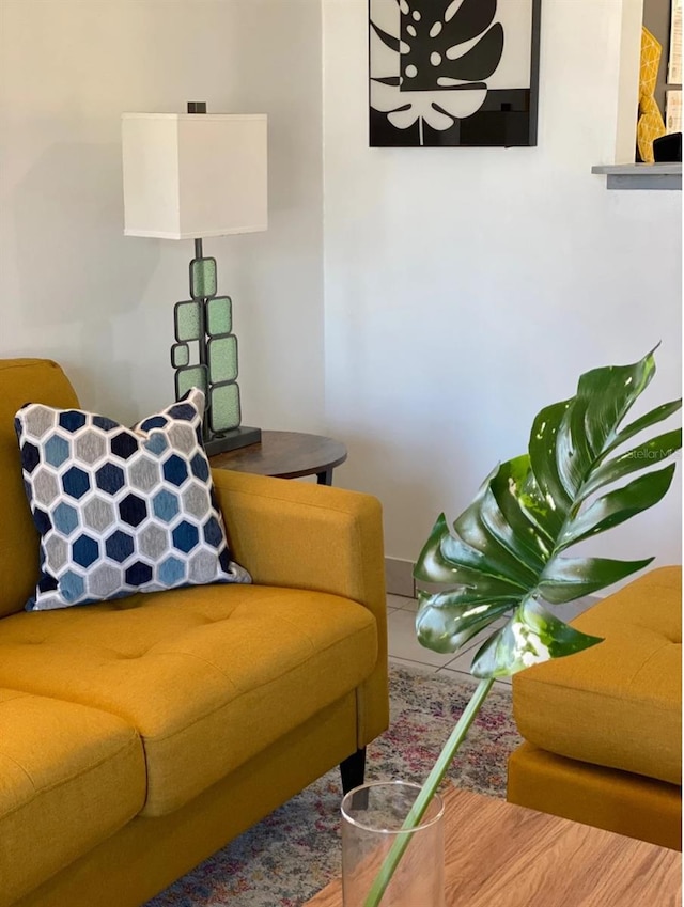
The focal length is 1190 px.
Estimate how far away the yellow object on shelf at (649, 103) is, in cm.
319.5
